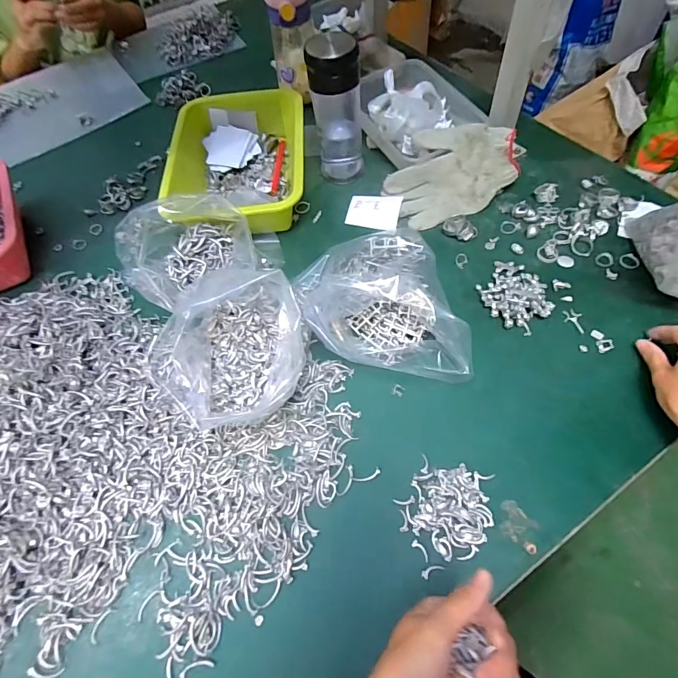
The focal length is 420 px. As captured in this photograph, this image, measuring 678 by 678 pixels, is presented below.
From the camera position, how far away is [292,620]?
14.39 inches

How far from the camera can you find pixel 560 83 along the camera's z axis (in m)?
1.680

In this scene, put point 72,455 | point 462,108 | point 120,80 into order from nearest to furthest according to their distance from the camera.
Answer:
point 72,455
point 462,108
point 120,80

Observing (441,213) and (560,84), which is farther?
(560,84)

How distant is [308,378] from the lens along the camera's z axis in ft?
1.554

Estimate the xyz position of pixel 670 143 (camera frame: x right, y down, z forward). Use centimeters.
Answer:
(91.4, -53.7, 115.3)

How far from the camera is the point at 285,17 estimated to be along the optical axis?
2.016 ft

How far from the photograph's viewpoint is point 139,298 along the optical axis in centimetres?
56.8

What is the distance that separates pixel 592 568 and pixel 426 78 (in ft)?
3.422

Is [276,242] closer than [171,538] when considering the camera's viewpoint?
No

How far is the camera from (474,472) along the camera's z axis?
1.334ft

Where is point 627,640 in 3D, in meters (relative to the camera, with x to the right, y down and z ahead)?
(0.608, 0.637, 0.883)

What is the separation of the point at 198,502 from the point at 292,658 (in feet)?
0.529

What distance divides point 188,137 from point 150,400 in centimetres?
40.7

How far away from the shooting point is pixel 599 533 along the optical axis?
3.116ft

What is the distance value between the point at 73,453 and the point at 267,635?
265 millimetres

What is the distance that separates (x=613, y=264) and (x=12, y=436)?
70.7 centimetres

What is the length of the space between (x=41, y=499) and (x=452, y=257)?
53.5 cm

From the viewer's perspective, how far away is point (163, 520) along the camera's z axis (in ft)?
1.368

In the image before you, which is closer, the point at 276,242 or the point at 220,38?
the point at 276,242

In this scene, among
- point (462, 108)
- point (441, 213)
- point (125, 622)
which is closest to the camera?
point (125, 622)

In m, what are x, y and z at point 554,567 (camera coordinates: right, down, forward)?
(0.465, 0.492, 0.901)

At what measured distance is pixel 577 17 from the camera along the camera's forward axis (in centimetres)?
145.9
